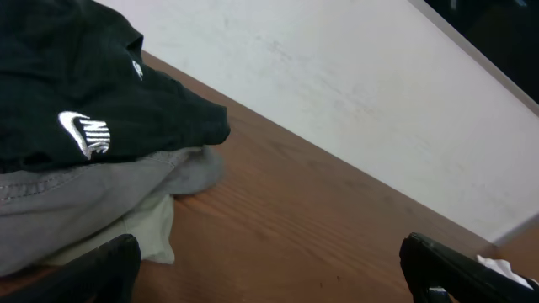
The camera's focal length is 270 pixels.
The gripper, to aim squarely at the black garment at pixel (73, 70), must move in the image up.
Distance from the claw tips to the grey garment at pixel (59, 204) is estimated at 148 mm.
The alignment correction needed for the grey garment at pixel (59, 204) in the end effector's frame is 130 mm to the left and 31 mm down.
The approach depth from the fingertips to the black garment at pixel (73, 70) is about 146 mm.
